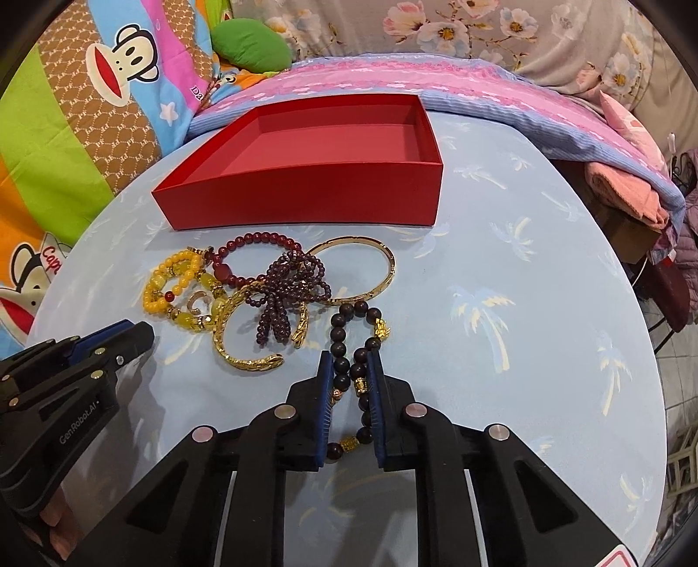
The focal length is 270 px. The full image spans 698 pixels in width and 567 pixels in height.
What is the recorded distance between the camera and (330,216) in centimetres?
18.8

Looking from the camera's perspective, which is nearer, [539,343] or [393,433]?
[393,433]

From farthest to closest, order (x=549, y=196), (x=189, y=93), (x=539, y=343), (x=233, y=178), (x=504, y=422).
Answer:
(x=189, y=93) → (x=549, y=196) → (x=233, y=178) → (x=539, y=343) → (x=504, y=422)

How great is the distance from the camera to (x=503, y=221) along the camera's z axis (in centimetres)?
18.4

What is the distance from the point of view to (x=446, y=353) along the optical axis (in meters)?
0.13

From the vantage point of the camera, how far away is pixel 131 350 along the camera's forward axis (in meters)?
0.11

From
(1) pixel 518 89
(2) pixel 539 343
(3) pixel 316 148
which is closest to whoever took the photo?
(2) pixel 539 343

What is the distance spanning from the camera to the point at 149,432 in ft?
0.36

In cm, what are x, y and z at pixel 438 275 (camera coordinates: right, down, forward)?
(5.3, -1.1, 15.8)

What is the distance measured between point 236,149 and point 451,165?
266 millimetres

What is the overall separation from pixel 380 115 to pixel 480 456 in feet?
1.26

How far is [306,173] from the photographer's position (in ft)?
0.52

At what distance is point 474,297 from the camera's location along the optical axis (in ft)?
0.48

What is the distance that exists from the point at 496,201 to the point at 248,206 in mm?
204

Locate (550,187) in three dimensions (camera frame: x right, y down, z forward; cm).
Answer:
(21.6, -11.5, 21.6)

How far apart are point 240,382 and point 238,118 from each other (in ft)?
1.09

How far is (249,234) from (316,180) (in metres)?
0.07

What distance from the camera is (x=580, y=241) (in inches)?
6.57

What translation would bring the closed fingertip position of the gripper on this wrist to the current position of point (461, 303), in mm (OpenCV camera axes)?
(62, -31, 15)

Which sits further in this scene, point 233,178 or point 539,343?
point 233,178

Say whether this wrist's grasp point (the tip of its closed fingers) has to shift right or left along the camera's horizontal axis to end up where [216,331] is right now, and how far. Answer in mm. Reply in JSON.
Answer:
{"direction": "left", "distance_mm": 79}

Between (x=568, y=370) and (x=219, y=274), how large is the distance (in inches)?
8.95

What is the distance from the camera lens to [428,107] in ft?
1.19

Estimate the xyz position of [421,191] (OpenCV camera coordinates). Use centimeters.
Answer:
(4.5, -6.5, 16.0)

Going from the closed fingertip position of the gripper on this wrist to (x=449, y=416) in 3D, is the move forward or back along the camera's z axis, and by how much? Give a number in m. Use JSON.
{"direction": "back", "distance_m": 0.020}

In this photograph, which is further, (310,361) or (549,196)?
(549,196)

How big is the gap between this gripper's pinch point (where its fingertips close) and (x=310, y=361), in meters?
0.02
